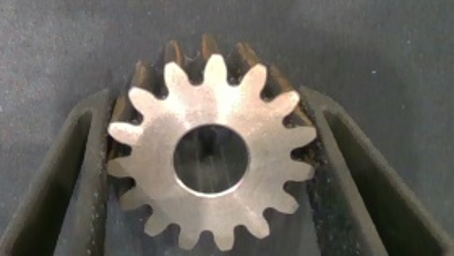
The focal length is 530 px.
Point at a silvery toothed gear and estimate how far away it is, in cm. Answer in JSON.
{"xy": [240, 125], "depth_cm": 10.2}
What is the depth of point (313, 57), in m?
0.12
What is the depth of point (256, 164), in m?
0.10
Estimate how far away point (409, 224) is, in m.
0.09
